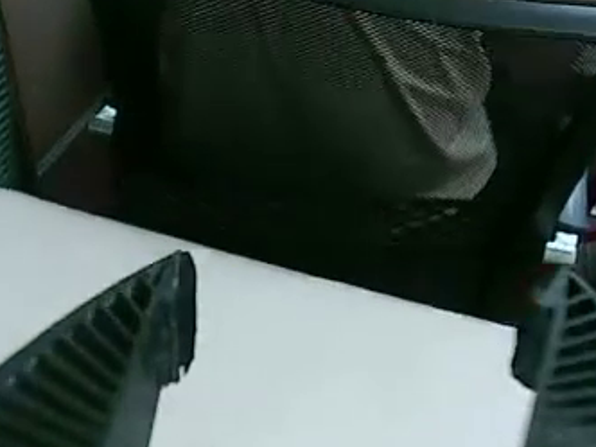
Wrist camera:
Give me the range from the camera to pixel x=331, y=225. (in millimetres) 780
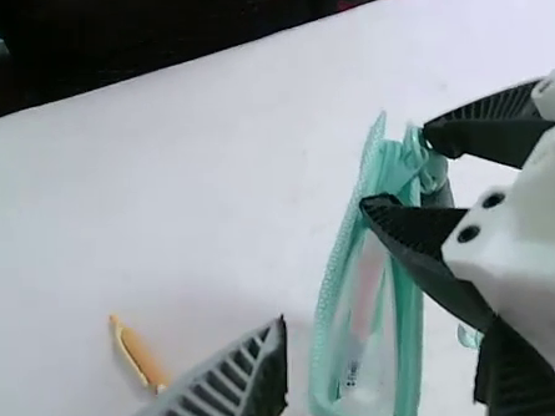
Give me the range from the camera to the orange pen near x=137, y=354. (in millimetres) 385
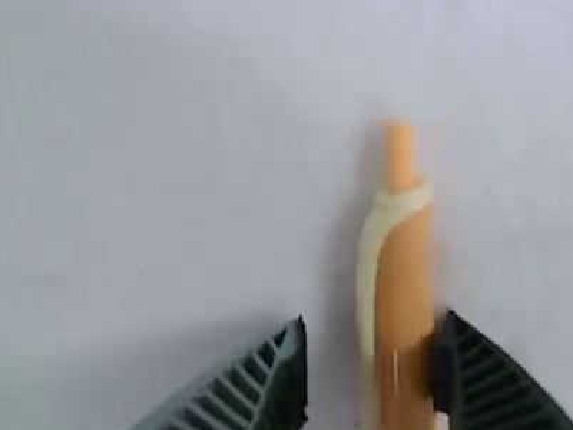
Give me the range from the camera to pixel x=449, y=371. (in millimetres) 108
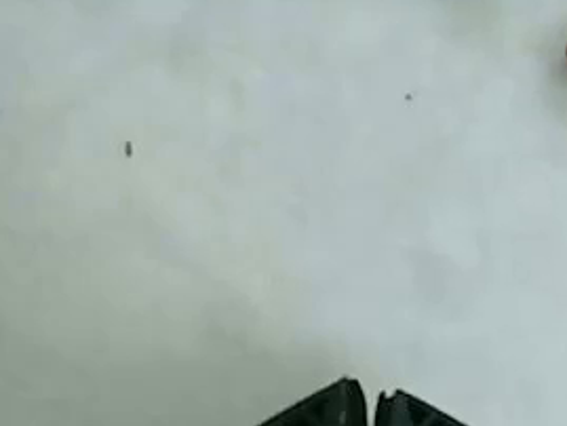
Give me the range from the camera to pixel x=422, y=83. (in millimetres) 156
